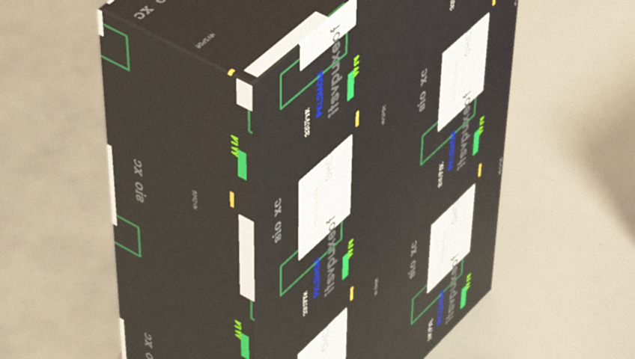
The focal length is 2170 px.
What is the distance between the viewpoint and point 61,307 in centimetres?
215.0

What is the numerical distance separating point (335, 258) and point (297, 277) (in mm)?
25

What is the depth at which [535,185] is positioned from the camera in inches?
38.67

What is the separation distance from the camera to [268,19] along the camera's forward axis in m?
0.707

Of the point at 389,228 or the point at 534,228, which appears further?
the point at 534,228

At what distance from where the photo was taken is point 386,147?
2.575ft

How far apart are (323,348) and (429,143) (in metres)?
0.087

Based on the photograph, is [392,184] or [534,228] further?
[534,228]

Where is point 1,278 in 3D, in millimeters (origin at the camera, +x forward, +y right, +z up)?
(2178, -318, -100)

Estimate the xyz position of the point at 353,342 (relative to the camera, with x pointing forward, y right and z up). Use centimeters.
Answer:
(83.5, 1.4, -6.3)

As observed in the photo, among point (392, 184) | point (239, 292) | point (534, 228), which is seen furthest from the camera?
point (534, 228)

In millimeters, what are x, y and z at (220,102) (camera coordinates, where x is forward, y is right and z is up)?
(698, -31, 25)

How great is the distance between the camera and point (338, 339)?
822mm

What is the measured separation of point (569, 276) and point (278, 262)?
225 millimetres

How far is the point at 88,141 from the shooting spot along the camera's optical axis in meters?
2.333

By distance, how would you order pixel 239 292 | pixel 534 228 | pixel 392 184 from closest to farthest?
pixel 239 292
pixel 392 184
pixel 534 228

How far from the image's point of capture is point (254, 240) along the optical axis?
730mm

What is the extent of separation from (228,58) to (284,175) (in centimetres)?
5.5

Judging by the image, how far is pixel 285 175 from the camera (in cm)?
72.8

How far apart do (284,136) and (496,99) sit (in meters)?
0.157

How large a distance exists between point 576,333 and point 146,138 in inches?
10.15

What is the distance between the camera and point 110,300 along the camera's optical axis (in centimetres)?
215.8

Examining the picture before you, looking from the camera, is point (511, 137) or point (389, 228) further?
point (511, 137)
